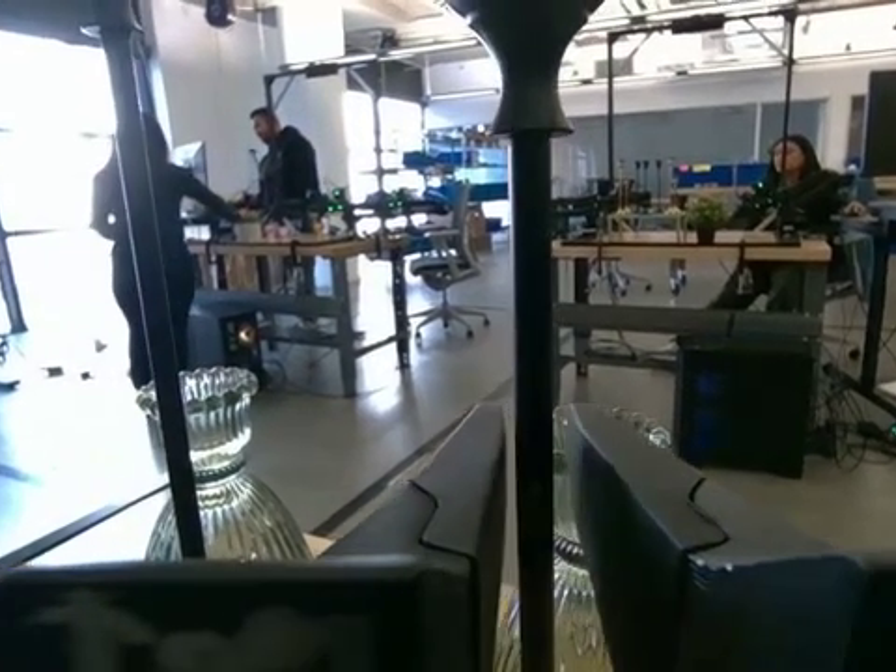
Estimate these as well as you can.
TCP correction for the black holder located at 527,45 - left: 5 mm; up: 63 mm
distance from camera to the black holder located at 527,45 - 80 mm
